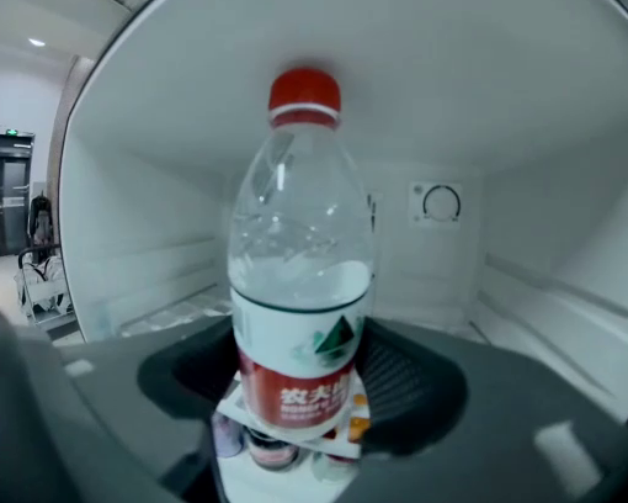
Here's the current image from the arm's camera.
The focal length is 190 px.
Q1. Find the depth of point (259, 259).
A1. 6.4 centimetres

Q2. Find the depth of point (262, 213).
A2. 6.4 centimetres

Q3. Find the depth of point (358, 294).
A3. 7.1 centimetres

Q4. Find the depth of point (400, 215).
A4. 21.1 centimetres

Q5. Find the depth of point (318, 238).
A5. 6.3 centimetres

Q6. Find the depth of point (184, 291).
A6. 22.9 centimetres

